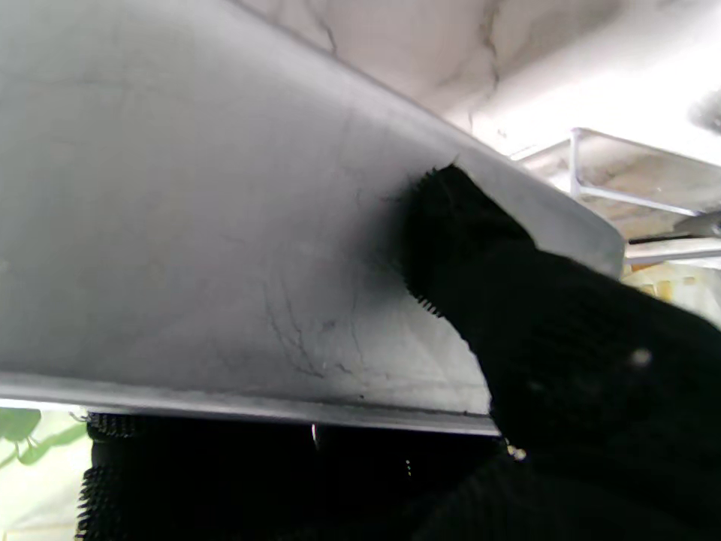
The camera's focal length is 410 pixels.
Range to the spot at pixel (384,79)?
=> 18.9 cm
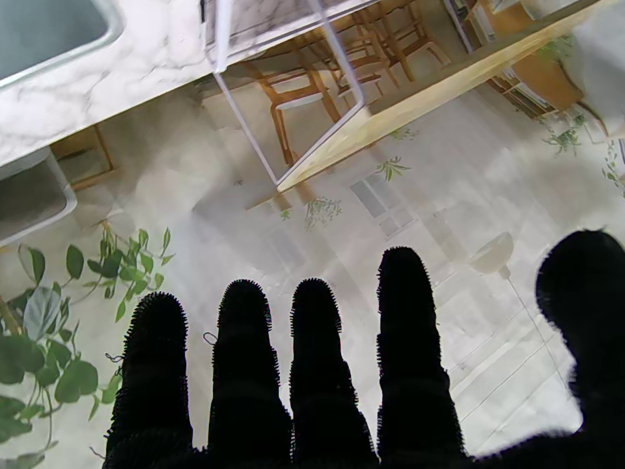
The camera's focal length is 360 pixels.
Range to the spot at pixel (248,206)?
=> 76.6 cm
